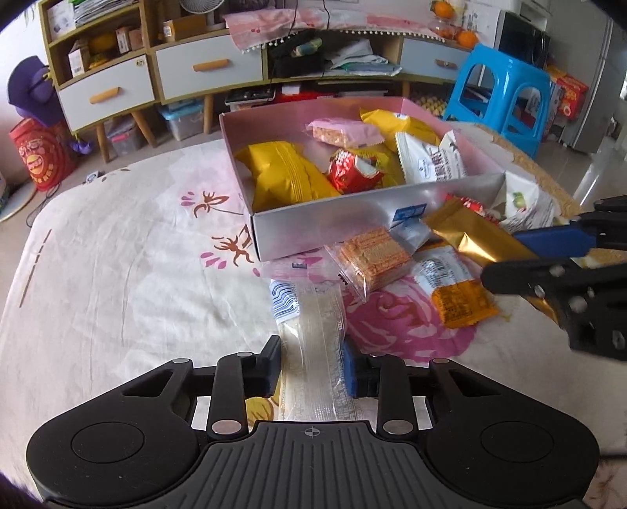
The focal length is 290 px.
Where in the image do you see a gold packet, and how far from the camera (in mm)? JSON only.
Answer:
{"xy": [478, 239], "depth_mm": 140}

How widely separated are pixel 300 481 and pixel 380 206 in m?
0.196

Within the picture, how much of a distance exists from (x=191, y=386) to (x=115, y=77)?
1.105 m

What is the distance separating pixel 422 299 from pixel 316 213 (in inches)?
3.77

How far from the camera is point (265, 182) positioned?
215 millimetres

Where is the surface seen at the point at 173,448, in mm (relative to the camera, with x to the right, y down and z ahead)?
(-30, 38, 49)

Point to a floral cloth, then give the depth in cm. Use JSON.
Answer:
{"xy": [137, 254], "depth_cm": 22.6}

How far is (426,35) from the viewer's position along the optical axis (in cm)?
83.7

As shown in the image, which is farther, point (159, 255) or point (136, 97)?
point (136, 97)

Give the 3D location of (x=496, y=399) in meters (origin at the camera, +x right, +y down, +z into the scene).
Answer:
(0.050, 0.035, 0.063)

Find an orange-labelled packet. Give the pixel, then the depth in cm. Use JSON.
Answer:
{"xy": [459, 298], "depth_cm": 18.6}

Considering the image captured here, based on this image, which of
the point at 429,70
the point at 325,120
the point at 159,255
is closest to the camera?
the point at 159,255

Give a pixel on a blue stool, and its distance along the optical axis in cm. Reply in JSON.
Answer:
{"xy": [506, 98], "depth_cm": 74.9}

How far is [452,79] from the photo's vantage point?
1.029m

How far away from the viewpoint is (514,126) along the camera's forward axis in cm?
101.8

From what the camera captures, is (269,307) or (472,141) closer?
(269,307)

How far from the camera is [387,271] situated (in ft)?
0.625

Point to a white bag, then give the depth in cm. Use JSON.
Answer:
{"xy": [435, 160], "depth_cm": 23.4}

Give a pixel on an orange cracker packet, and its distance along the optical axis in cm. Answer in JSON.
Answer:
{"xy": [372, 258], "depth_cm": 19.2}

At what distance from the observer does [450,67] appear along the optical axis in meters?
0.972

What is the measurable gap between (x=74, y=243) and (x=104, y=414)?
0.276 meters

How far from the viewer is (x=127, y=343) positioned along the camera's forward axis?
0.577 ft

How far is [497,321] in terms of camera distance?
187mm
